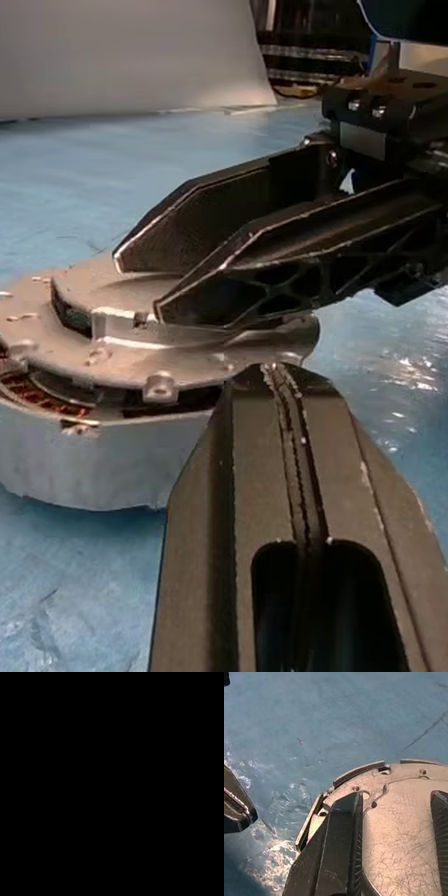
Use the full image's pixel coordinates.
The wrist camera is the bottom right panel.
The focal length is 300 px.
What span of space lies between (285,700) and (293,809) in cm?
12.2

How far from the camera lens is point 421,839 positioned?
97 millimetres

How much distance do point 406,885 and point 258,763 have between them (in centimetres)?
14.3

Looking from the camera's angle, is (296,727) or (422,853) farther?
(296,727)

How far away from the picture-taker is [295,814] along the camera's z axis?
0.171 metres

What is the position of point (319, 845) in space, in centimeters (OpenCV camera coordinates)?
(-0.4, 1.5, 7.7)

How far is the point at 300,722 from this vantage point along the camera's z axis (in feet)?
0.765

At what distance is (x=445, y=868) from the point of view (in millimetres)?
85

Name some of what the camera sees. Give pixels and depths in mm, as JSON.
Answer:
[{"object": "lid", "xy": [427, 836], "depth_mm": 98}]

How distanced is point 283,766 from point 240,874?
0.075m

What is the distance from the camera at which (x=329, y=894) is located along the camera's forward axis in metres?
0.062

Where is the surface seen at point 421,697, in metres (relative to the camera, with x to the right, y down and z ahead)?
(0.075, -0.076, 0.252)

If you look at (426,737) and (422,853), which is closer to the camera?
(422,853)

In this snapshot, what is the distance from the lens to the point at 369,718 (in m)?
0.233

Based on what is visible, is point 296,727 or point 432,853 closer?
point 432,853

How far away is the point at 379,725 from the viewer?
226 millimetres

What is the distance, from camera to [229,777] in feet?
0.373
